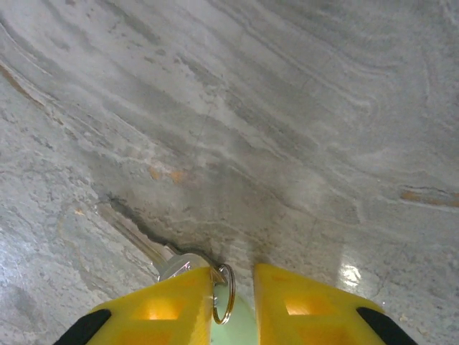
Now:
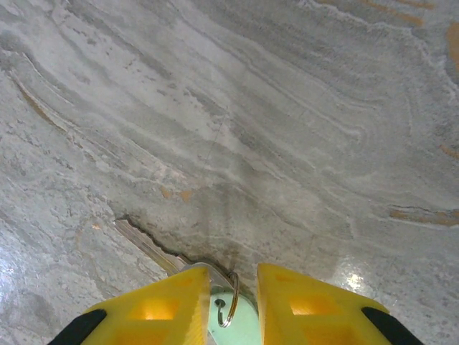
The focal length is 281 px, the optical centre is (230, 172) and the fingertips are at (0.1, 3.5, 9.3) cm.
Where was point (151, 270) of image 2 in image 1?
[139, 259]
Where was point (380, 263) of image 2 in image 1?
[388, 250]
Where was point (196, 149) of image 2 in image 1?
[188, 125]
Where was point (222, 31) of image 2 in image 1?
out of view
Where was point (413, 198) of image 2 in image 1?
[427, 177]
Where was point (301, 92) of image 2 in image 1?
[305, 57]
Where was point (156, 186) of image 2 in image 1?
[144, 166]
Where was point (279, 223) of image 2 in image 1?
[278, 207]
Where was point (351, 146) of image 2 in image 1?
[359, 120]
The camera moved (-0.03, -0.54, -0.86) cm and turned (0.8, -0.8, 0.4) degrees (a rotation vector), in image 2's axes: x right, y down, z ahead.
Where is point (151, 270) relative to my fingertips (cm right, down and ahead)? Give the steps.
Match in image 1: (139, 259)
Lens distortion: small
Corrected for the turn = (139, 259) rotated by (-0.8, 0.8, -0.4) degrees = (144, 264)
Shift in x = 144 - 151 = -7 px, too small to triangulate
Estimated depth ≈ 11.3 cm
Right of the camera = (x - centre x) * depth / focal length = (151 - 230) * 11.3 / 281 = -3.2 cm
Down from the camera = (y - centre y) * depth / focal length = (270 - 172) * 11.3 / 281 = 3.9 cm
Offset = (right, down, depth) - fingertips = (-3.2, 3.9, 11.3) - (0.1, 3.5, 9.3) = (-3.3, 0.4, 2.0) cm
Is that point where the fingertips would close? no
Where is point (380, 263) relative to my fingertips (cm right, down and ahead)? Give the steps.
Match in image 1: (388, 250)
Lens distortion: small
Corrected for the turn = (388, 250) rotated by (-0.8, 0.8, -0.4) degrees = (394, 254)
Shift in x = 394 - 380 = 14 px
Pixels from centre = 394 - 230 = 164 px
Depth = (focal length * move right - pixels from centre * move ahead) / shift = (281 * (-0.03) - 164 * (-0.86)) / 14 = (-8.43 - (-141.04)) / 14 = 132.61 / 14 = 9.5 cm
Right of the camera = (x - centre x) * depth / focal length = (380 - 230) * 9.5 / 281 = 5.1 cm
Down from the camera = (y - centre y) * depth / focal length = (263 - 172) * 9.5 / 281 = 3.1 cm
Offset = (right, down, depth) - fingertips = (5.1, 3.1, 9.5) - (0.1, 3.5, 9.3) = (5.0, -0.4, 0.2) cm
Is that point where the fingertips would close? no
